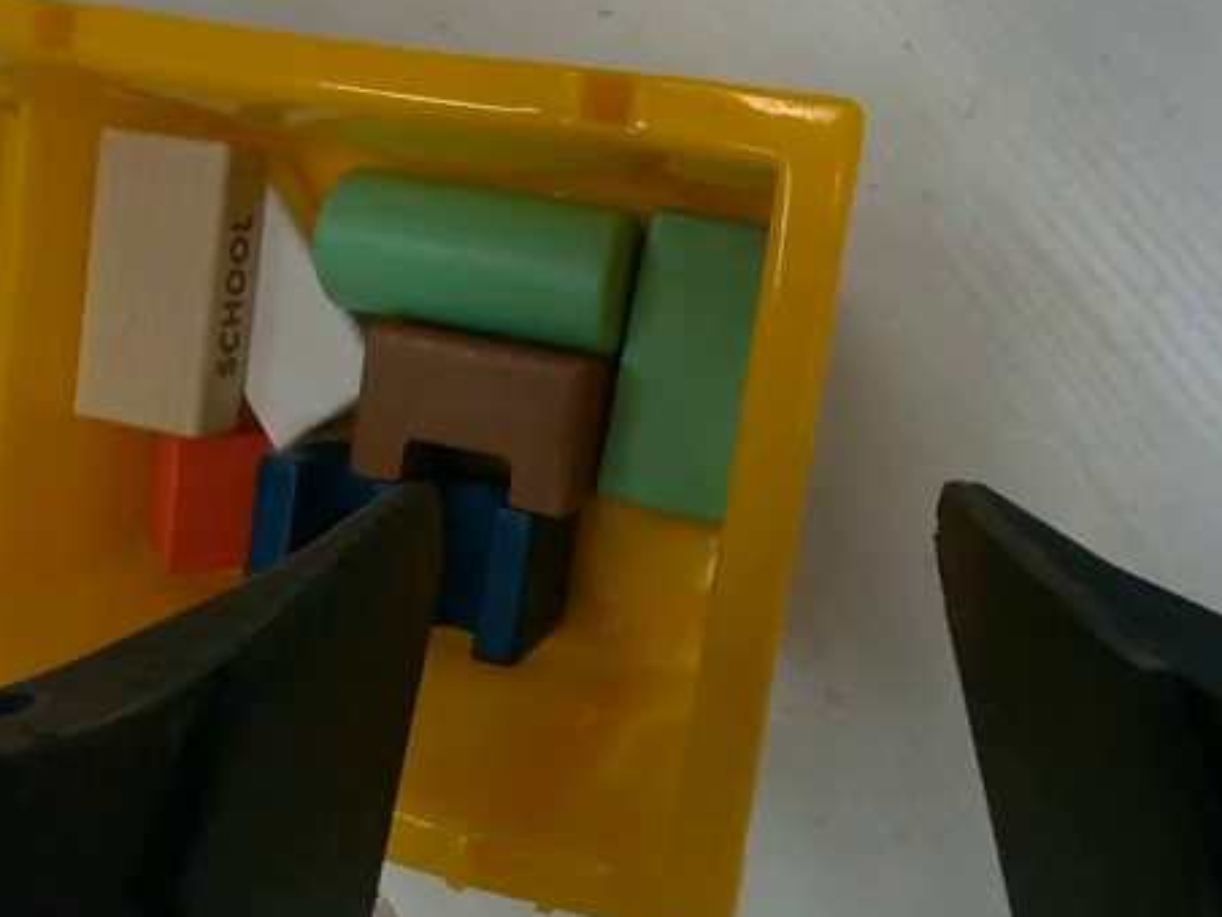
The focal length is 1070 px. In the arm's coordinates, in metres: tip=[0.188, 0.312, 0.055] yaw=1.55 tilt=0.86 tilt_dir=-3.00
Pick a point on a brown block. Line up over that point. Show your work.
Brown block: at (525, 404)
Spot straight below the gripper: (732, 452)
Offset right in the image ≈ -0.034 m
Offset up in the image ≈ 0.007 m
Image right, in the arm's axes = (cos(yaw), sin(yaw)) = (cos(1.55), sin(1.55)) = (0.021, 1.000)
Image up, in the arm's axes = (-sin(yaw), cos(yaw)) = (-1.000, 0.021)
Move = offset right × image right + offset up × image up = -0.034 × (0.021, 1.000) + 0.007 × (-1.000, 0.021) = (-0.008, -0.034) m
Target = tip + move = (0.188, 0.312) + (-0.008, -0.034) = (0.180, 0.278) m
Distance to move = √((-0.008)² + (-0.034)²) = 0.035 m
Lined up already (within 0.02 m)? 0.035 ≥ 0.02, so no
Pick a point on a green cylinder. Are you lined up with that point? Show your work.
Green cylinder: at (482, 261)
Spot straight below the gripper: (732, 452)
Offset right in the image ≈ -0.042 m
Offset up in the image ≈ 0.032 m
Image right, in the arm's axes = (cos(yaw), sin(yaw)) = (cos(1.55), sin(1.55)) = (0.021, 1.000)
Image up, in the arm's axes = (-sin(yaw), cos(yaw)) = (-1.000, 0.021)
Move = offset right × image right + offset up × image up = -0.042 × (0.021, 1.000) + 0.032 × (-1.000, 0.021) = (-0.033, -0.041) m
Target = tip + move = (0.188, 0.312) + (-0.033, -0.041) = (0.155, 0.271) m
Distance to move = √((-0.033)² + (-0.041)²) = 0.053 m
Lined up (within 0.02 m)? 0.053 ≥ 0.02, so no
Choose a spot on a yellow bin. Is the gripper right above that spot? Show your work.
Yellow bin: at (531, 810)
Spot straight below the gripper: (732, 452)
Offset right in the image ≈ -0.028 m
Offset up in the image ≈ -0.055 m
Image right, in the arm's axes = (cos(yaw), sin(yaw)) = (cos(1.55), sin(1.55)) = (0.021, 1.000)
Image up, in the arm's axes = (-sin(yaw), cos(yaw)) = (-1.000, 0.021)
Move = offset right × image right + offset up × image up = -0.028 × (0.021, 1.000) + (-0.055) × (-1.000, 0.021) = (0.054, -0.029) m
Target = tip + move = (0.188, 0.312) + (0.054, -0.029) = (0.242, 0.283) m
Distance to move = √(0.054² + (-0.029)²) = 0.061 m
Lined up (within 0.02 m)? 0.061 ≥ 0.02, so no
